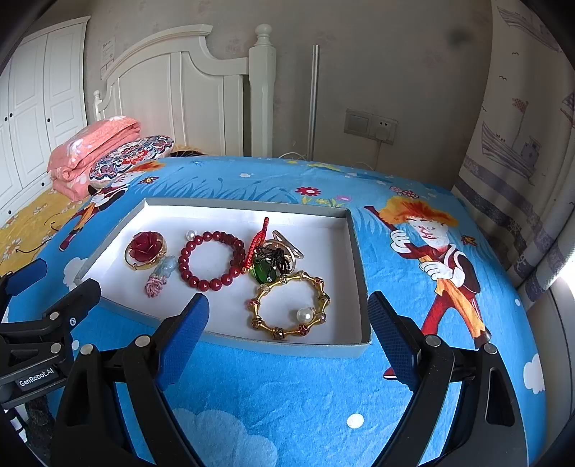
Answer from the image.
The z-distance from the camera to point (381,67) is 50.8cm.
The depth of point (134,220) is 25.6cm.
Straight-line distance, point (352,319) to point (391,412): 9.2cm.
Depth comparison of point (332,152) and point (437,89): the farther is point (332,152).
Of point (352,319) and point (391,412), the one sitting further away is point (352,319).
